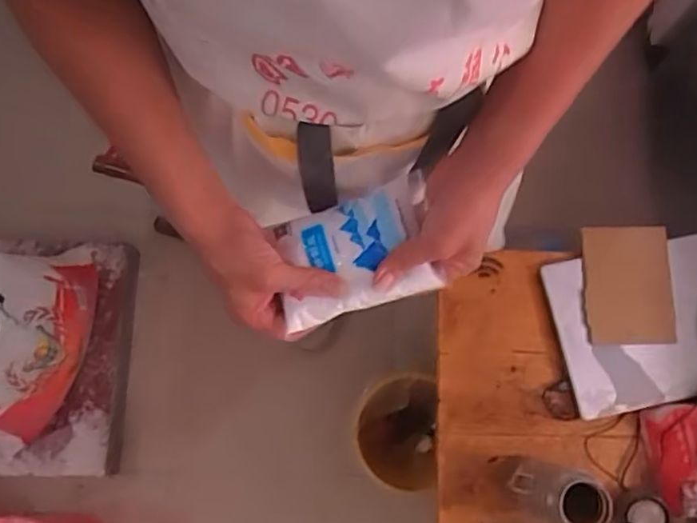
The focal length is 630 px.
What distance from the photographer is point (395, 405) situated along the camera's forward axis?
51.25 inches

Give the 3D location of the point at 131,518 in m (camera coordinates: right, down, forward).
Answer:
(-0.497, 0.588, 1.452)

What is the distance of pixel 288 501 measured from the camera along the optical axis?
159.0 centimetres

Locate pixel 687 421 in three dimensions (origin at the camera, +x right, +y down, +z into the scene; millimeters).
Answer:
(508, 239, 944)

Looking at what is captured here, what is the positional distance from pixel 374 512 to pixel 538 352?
2.615ft

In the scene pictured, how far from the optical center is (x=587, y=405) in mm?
981

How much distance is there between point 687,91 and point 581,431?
2.749 ft

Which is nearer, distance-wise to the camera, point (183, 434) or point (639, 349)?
point (639, 349)

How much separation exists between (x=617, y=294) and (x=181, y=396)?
1.05 m

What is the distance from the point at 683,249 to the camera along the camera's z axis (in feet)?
3.44

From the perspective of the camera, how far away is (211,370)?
1.62m

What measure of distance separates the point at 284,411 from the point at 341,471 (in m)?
0.21

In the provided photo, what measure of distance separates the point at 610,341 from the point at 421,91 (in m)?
0.73

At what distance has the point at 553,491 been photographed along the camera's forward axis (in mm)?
771

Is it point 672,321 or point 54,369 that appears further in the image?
point 54,369

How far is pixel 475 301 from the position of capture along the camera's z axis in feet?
3.41

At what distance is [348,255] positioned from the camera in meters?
0.58

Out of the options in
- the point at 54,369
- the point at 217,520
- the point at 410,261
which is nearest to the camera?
the point at 410,261

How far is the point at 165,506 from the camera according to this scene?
1.48 metres

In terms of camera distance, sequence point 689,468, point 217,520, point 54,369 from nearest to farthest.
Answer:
point 689,468 < point 54,369 < point 217,520

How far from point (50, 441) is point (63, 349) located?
0.31m

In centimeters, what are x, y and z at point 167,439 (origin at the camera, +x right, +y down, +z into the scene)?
(-43.5, 42.7, 152.3)

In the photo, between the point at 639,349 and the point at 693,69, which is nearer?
the point at 639,349
